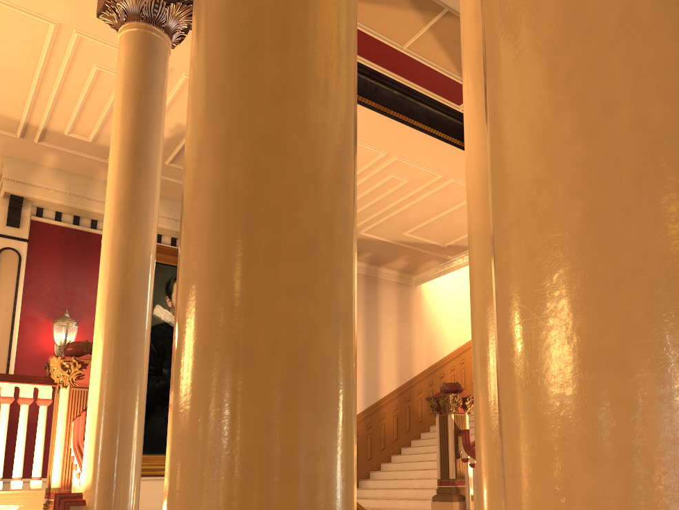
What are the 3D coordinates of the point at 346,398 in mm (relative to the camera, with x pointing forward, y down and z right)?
(1080, 260, 15)

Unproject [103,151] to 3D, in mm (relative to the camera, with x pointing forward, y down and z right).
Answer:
(8352, -1273, -3010)

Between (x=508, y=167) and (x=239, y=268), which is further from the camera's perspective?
(x=239, y=268)

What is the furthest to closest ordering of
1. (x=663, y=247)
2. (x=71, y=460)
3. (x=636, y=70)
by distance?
(x=71, y=460) → (x=636, y=70) → (x=663, y=247)

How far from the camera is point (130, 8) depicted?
489 centimetres

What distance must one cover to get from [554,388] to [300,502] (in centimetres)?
65

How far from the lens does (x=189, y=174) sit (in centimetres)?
122

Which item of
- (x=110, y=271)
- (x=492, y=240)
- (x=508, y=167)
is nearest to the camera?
(x=508, y=167)

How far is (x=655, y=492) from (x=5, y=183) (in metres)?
9.28

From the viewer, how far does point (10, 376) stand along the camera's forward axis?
4.83m

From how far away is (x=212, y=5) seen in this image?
130 cm

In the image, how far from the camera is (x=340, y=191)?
1.20 metres

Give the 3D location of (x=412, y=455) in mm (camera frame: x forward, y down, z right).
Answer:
(10574, 3635, 1377)

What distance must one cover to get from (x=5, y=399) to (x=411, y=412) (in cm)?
825

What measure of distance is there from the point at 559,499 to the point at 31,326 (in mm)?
9024

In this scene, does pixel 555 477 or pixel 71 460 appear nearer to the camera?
pixel 555 477

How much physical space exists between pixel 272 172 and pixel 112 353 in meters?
3.24

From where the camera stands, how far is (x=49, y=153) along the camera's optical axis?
8422 millimetres

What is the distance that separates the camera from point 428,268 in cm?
1231

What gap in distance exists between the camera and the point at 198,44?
4.31 ft

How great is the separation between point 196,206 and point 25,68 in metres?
6.67

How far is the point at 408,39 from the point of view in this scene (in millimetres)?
6133

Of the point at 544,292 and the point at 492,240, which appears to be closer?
the point at 544,292
